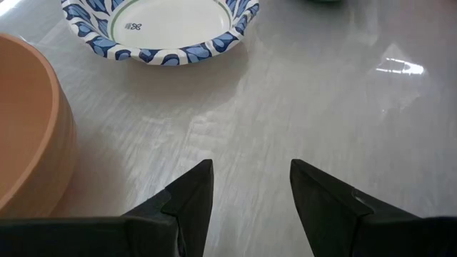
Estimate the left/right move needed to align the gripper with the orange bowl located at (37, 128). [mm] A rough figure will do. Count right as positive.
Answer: -169
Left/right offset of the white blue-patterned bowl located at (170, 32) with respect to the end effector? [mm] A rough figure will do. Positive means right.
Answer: -81
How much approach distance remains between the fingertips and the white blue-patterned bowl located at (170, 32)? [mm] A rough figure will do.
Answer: 196
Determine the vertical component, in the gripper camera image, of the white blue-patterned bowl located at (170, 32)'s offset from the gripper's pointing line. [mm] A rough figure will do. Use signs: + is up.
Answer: 72
